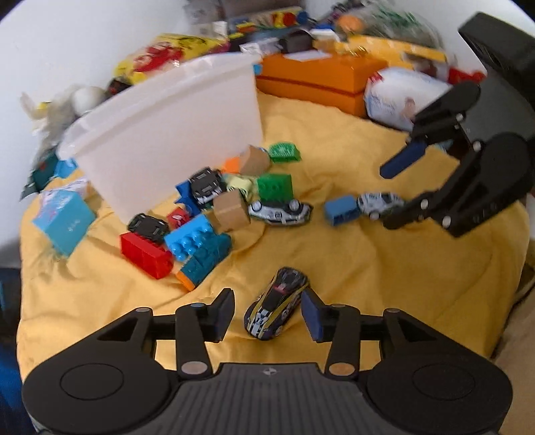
Planning a pinch grasp: is the blue brick narrower than the 2 centimetres finger gap?
No.
So how far away from us is the blue brick in this picture?
The depth is 23 centimetres.
If you measured from the camera, would the white tub or the white pack be closer?
The white tub is the nearer one.
Which sits in front relative to the camera, the light blue box located at (65, 221) or the yellow cloth?
The yellow cloth is closest.
